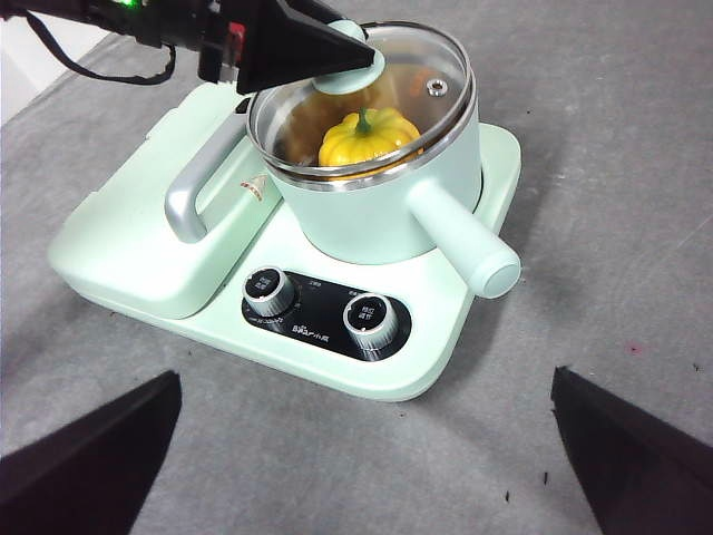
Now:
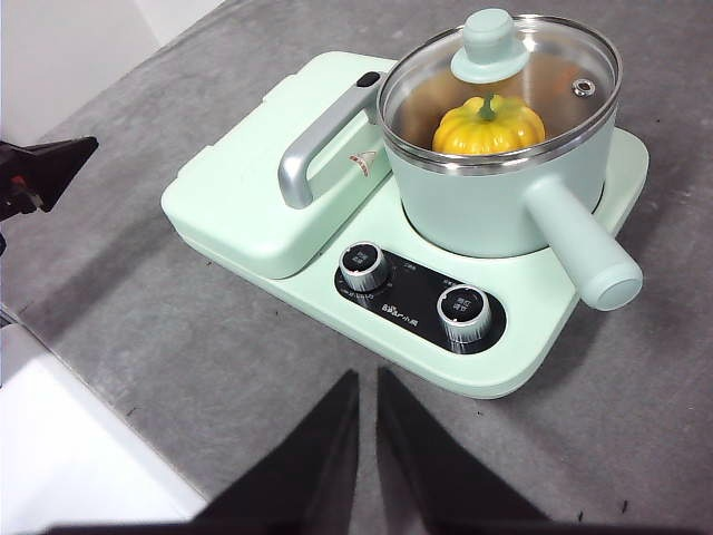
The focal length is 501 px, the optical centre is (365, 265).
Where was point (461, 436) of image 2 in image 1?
[389, 441]
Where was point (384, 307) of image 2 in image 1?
[295, 328]
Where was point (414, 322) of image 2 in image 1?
[326, 338]
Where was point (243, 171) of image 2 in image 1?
[131, 213]
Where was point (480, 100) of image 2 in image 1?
[356, 116]
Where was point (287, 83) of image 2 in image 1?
[170, 117]
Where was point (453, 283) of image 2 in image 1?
[358, 293]
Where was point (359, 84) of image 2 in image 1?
[238, 110]
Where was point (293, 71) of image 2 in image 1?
[176, 105]
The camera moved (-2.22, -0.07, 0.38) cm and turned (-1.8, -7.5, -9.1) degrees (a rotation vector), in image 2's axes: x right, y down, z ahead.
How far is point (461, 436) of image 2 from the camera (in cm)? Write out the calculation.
Match in image 1: (389, 441)
Lens distortion: small
Corrected for the turn = (389, 441) rotated by (1.8, 7.5, 9.1) degrees = (427, 432)
Disparity in x = 427 - 461 = -34 px
Pixels from centre = 427 - 365 = 62 px
Depth = (focal length * move right - pixels from centre * move ahead) / disparity = (501 * (-2.22) - 62 * 0.38) / (-34) = (-1112.22 - 23.56) / (-34) = -1135.78 / (-34) = 33.4 cm
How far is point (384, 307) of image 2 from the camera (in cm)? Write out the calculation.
Match in image 1: (295, 328)
Lens distortion: small
Corrected for the turn = (295, 328) rotated by (1.8, 7.5, 9.1) degrees = (353, 305)
Disparity in x = 353 - 384 = -31 px
Pixels from centre = 353 - 365 = -12 px
Depth = (focal length * move right - pixels from centre * move ahead) / disparity = (501 * (-2.22) - (-12) * 0.38) / (-31) = (-1112.22 - (-4.56)) / (-31) = -1107.66 / (-31) = 35.7 cm
